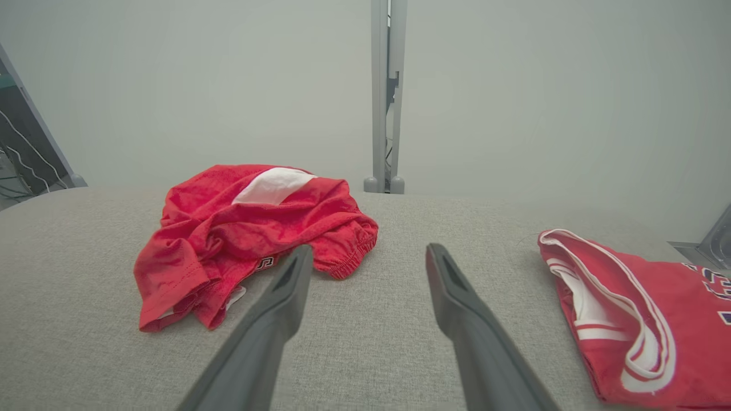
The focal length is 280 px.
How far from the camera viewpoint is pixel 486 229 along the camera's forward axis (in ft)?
1.150

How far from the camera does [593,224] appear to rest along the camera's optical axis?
374 mm

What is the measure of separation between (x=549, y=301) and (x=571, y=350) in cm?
4.9

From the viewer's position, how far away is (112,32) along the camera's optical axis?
64.2 centimetres

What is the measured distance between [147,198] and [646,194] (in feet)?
3.726

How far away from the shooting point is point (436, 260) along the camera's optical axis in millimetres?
93

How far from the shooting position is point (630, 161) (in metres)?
0.688

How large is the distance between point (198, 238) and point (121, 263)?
0.502 ft

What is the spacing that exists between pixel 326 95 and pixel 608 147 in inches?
27.66

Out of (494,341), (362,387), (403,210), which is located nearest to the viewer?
(494,341)

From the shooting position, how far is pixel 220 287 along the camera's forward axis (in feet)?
0.745

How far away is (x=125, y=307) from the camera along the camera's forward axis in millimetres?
247

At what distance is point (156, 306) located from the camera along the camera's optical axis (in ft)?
0.698

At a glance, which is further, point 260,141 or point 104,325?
point 260,141

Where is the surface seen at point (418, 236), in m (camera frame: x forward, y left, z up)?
(0.333, -0.063, -0.009)

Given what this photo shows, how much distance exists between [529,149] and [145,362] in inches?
32.24

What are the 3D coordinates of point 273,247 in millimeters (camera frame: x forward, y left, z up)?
(250, 81, -17)

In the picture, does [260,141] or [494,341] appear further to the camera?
[260,141]

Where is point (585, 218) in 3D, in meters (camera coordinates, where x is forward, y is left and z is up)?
(0.388, -0.306, 0.014)

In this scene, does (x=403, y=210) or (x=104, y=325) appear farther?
(x=403, y=210)

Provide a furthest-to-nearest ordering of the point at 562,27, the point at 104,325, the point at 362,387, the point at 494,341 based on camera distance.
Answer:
the point at 562,27, the point at 104,325, the point at 362,387, the point at 494,341

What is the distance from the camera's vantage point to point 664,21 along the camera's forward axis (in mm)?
523

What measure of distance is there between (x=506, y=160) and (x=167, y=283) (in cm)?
76.2
